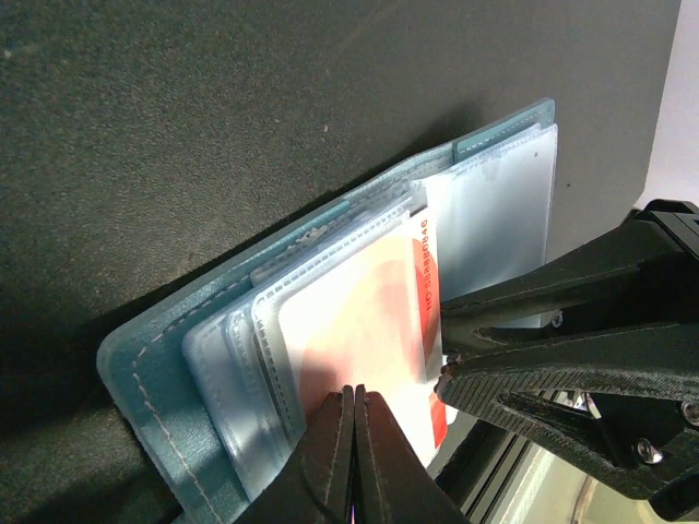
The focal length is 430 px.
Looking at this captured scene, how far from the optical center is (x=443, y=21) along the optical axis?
0.120 m

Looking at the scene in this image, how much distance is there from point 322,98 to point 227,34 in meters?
0.024

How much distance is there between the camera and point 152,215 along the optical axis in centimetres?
6.7

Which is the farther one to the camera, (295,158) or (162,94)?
(295,158)

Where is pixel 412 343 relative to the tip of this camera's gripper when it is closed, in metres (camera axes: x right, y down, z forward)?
(0.016, -0.012, 0.022)

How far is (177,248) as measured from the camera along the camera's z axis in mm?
72

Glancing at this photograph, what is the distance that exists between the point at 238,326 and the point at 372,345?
40 millimetres

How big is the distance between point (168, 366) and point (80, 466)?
0.020 meters

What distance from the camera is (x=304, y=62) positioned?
0.277 ft

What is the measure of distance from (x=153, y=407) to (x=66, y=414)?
0.039ft

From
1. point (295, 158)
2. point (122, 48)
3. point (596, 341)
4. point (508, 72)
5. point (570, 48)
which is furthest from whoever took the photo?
point (570, 48)

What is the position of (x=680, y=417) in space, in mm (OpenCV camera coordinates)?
(90, 41, 115)

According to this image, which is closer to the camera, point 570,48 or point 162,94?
point 162,94

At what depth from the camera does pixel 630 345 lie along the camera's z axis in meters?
0.107

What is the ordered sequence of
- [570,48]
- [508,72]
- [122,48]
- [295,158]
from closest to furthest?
[122,48] → [295,158] → [508,72] → [570,48]

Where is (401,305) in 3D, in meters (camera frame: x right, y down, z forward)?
(0.013, 0.010, 0.109)

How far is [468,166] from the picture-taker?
0.394 ft

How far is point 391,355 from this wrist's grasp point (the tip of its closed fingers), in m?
0.021

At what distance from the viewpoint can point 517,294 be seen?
12.8cm

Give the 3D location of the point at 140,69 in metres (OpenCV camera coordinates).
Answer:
(-0.030, -0.028, 0.061)

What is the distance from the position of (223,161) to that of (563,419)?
12.1 cm

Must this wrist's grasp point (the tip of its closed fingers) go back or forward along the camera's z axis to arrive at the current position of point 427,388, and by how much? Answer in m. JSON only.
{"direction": "forward", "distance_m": 0.034}

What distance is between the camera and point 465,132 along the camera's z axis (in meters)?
0.143

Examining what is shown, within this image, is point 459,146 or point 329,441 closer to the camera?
point 329,441

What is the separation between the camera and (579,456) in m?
0.127

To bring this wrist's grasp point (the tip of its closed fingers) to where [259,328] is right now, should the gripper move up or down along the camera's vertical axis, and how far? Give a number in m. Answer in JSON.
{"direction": "up", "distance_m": 0.022}

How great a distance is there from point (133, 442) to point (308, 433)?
30 mm
